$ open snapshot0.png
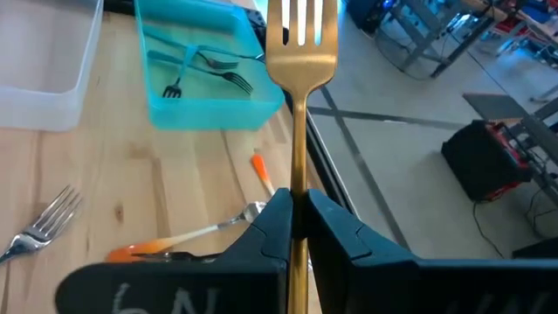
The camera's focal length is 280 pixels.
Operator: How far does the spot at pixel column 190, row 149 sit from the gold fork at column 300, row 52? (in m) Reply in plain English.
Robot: 0.301 meters
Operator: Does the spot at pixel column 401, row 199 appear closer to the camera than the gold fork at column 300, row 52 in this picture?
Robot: no
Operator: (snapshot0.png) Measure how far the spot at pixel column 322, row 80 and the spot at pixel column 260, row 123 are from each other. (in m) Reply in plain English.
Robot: Around 0.332 meters.
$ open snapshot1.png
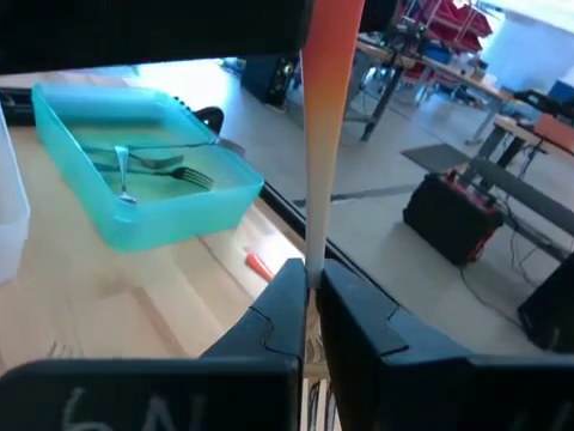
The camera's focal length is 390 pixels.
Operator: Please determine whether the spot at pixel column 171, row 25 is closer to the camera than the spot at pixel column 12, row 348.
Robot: yes
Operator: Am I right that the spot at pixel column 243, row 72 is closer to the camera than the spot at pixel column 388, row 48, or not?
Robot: no
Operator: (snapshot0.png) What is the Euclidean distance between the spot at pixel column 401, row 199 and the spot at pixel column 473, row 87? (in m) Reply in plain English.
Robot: That's roughly 2.778 meters.
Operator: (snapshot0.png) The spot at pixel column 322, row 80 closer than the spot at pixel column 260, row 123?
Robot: yes
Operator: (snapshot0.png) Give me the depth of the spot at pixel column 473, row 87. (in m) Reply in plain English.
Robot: It's roughly 3.659 meters from the lens.
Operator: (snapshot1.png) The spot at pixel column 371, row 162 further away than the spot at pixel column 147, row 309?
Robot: yes
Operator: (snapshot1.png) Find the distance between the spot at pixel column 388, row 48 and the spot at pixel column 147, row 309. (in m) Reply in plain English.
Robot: About 3.397 meters.
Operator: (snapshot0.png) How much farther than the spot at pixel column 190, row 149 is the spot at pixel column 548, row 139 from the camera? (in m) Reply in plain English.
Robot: 1.668 meters farther.
